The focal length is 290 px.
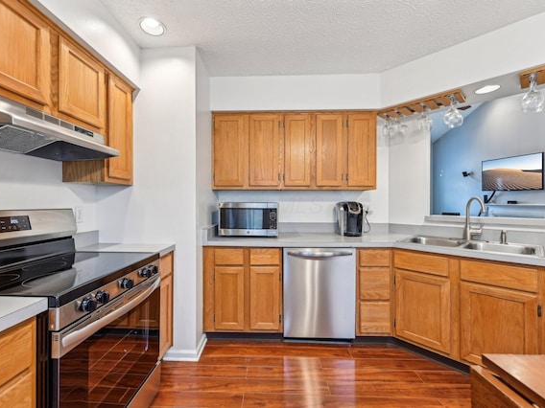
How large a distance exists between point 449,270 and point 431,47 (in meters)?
1.81

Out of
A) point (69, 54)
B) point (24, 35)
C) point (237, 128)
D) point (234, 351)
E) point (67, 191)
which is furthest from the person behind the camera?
point (237, 128)

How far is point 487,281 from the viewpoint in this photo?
2048 millimetres

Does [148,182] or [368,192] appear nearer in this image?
[148,182]

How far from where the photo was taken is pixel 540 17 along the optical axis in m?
2.02

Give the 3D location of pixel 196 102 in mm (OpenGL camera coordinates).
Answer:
(-622, 822, -2355)

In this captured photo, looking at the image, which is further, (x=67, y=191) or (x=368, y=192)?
(x=368, y=192)

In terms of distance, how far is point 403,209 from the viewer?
317 cm

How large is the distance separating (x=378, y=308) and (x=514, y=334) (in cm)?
93

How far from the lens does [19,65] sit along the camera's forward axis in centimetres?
127

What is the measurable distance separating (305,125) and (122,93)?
5.49 ft

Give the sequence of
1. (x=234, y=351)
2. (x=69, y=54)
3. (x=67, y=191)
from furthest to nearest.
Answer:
(x=234, y=351), (x=67, y=191), (x=69, y=54)

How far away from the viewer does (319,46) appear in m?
2.43

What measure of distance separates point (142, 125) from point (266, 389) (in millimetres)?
2154

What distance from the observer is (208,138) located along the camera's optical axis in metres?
2.81

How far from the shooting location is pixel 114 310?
1.33m

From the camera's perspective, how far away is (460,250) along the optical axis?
2.17m

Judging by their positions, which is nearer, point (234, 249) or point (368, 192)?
point (234, 249)

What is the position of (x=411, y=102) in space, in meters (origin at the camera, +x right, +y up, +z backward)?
(1.26, 0.93, -2.72)

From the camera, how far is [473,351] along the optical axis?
212 centimetres

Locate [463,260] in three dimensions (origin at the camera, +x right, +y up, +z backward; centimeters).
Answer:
(137, -40, -216)

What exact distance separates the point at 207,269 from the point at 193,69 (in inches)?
66.5

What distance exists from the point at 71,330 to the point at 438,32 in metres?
2.91
